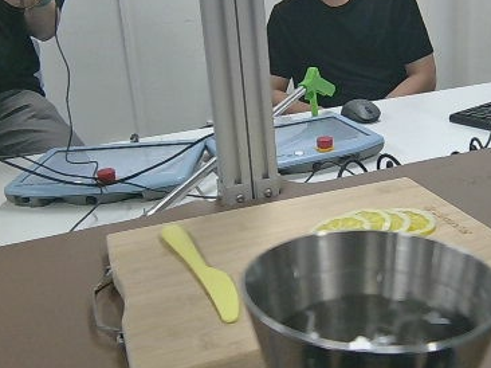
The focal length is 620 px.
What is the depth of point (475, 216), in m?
0.637
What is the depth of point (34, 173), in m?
0.988
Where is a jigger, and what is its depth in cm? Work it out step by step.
Position in the image: (372, 363)
Endpoints: (263, 353), (486, 353)
Span in pixels = 486 - 263 = 223 px
True span: about 3.7 cm
Depth = focal length * true span / span in pixels = 620 * 3.7 / 223 = 10.3 cm
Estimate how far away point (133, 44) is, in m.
2.462
